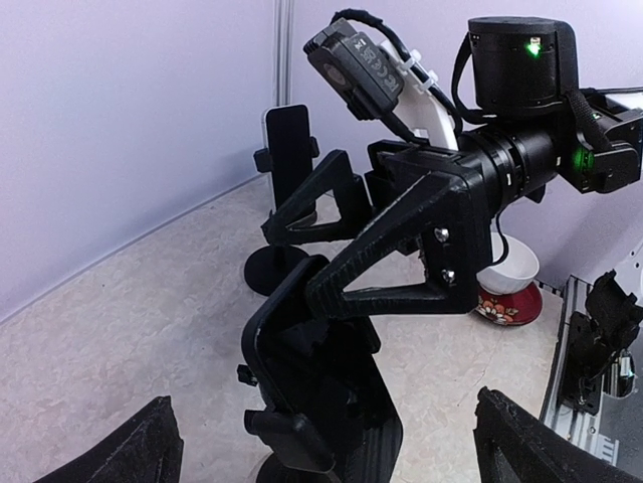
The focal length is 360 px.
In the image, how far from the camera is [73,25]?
1.215ft

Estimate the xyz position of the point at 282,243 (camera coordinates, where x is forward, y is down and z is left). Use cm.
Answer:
(23.1, 0.1, 2.6)

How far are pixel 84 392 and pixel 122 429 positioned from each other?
0.40 metres

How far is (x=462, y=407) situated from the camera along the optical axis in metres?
0.38

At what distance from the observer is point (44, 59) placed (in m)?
0.36

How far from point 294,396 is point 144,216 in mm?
613

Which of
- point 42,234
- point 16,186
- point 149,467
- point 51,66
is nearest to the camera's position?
point 149,467

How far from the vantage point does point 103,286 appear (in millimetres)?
505

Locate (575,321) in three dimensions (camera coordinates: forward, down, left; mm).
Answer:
(482, 133, -424)

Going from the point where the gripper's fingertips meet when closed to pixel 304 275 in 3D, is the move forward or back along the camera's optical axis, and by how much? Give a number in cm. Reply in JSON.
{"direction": "forward", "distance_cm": 6.8}

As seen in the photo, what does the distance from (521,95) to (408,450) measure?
1.159 ft

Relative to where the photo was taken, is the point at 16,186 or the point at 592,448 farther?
the point at 16,186

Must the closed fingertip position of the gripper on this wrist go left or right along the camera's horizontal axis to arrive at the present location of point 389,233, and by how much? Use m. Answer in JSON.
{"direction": "right", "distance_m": 0.026}

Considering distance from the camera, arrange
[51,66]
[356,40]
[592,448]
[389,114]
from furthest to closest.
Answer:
[51,66] → [592,448] → [389,114] → [356,40]

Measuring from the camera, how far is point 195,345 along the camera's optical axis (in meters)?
0.44

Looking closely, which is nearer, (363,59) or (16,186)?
(363,59)

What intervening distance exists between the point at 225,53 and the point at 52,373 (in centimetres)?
64.3

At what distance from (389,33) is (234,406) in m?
0.39

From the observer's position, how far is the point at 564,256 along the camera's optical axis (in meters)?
0.58

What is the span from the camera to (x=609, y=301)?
1.127 feet

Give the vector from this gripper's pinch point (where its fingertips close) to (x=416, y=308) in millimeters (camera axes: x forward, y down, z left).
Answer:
(63, -20, -42)

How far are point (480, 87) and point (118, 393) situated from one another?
0.48 m

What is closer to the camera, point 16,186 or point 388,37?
point 388,37

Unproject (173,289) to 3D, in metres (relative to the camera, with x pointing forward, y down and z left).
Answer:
(0.516, 0.073, 0.232)

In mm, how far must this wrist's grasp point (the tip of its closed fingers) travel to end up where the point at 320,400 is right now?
59

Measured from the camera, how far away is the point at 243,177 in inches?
32.64

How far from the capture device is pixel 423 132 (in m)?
0.19
